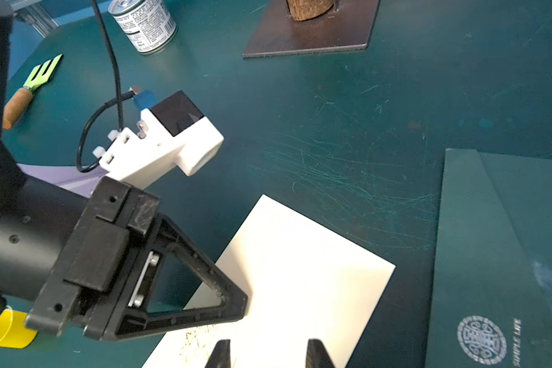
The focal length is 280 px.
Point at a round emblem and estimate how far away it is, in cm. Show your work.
Position in the image: (481, 340)
Opposite edges: (467, 354), (496, 325)
Size in pixels = sqrt((496 - 467)**2 + (354 - 325)**2) = 41 px
Real size ~ 2.1 cm
Distance = focal length * real size / size in pixels = 280 * 2.1 / 41 = 14.3 cm
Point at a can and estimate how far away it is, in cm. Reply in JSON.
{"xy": [143, 15], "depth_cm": 40.4}
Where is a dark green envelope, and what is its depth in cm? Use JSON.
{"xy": [538, 232], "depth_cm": 16.5}
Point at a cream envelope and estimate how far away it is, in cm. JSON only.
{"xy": [293, 276], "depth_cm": 19.9}
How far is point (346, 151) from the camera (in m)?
0.237
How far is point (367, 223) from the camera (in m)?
0.201
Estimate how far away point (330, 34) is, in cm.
31.7
